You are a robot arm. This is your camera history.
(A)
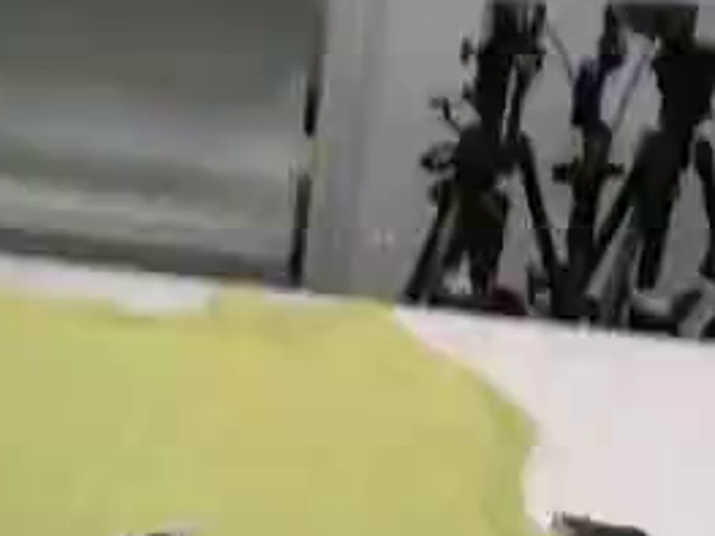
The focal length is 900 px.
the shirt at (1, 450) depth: 0.44 m
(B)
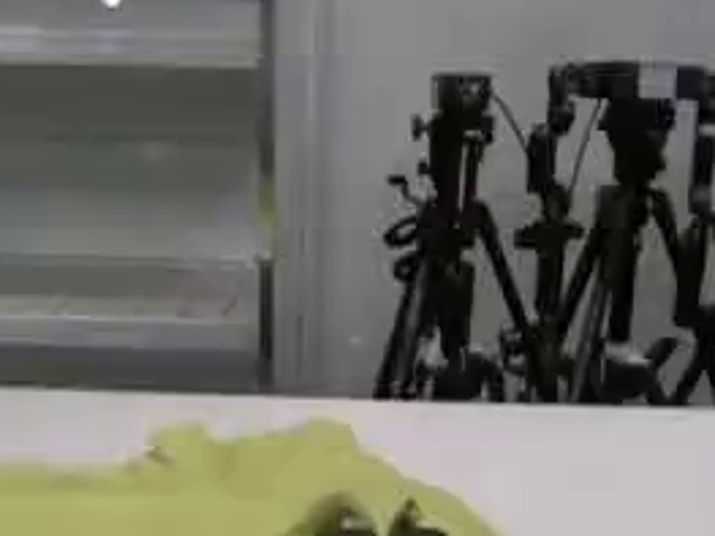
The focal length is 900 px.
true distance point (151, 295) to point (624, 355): 0.72 m
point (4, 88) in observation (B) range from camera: 1.53 m
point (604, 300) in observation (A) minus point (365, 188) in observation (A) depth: -0.37 m
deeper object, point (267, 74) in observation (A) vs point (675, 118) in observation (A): Point (267, 74) in observation (A)
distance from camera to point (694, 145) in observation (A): 1.33 m
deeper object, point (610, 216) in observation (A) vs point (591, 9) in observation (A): Point (591, 9) in observation (A)
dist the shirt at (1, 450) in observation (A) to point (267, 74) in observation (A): 1.16 m
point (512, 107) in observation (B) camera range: 1.70 m
